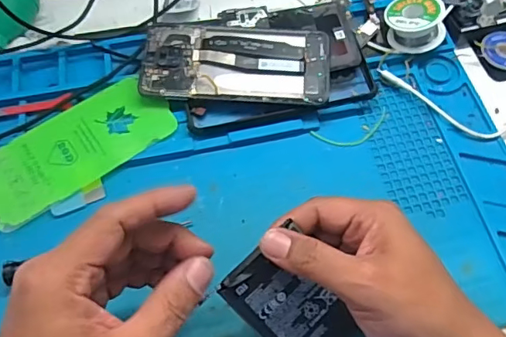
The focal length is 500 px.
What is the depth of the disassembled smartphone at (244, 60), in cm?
44.3
